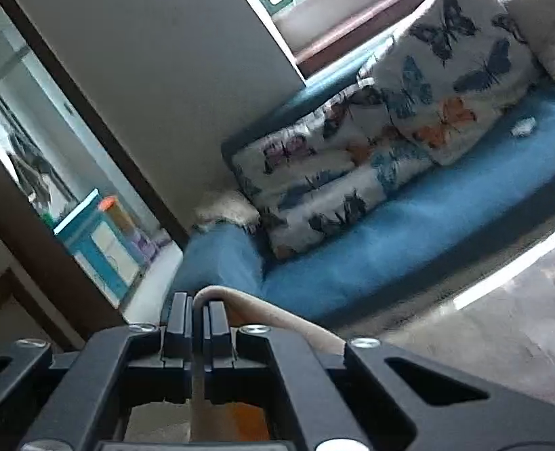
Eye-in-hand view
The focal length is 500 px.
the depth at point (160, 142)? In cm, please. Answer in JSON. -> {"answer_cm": 199.0}
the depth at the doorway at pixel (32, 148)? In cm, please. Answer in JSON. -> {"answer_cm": 368.7}
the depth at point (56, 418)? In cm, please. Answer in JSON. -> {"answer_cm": 6.2}
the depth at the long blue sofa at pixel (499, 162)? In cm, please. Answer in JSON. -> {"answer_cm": 133.4}
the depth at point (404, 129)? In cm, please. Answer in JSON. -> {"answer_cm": 162.5}
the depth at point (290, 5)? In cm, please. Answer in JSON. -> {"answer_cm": 228.2}
